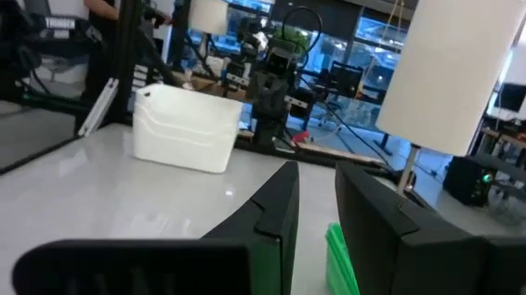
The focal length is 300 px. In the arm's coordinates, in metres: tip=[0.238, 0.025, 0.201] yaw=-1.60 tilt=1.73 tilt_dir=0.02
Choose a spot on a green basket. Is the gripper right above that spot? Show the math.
Green basket: pixel (341, 282)
Where the gripper would land: below the image
Gap right in the image ~ 0.081 m
Gap up in the image ~ 0.171 m
Image right, in the arm's axes = (cos(yaw), sin(yaw)) = (cos(-1.60), sin(-1.60)) = (-0.029, -1.000)
Image up, in the arm's axes = (-sin(yaw), cos(yaw)) = (1.000, -0.029)
Move = gap right * image right + gap up * image up = 0.081 * (-0.029, -1.000) + 0.171 * (1.000, -0.029) = (0.169, -0.086) m
Target = tip + move = (0.238, 0.025) + (0.169, -0.086) = (0.407, -0.061) m
Distance to move = sqrt(0.169**2 + (-0.086)**2) = 0.190 m
Lined up (within 0.02 m)? 0.190 >= 0.02, so no
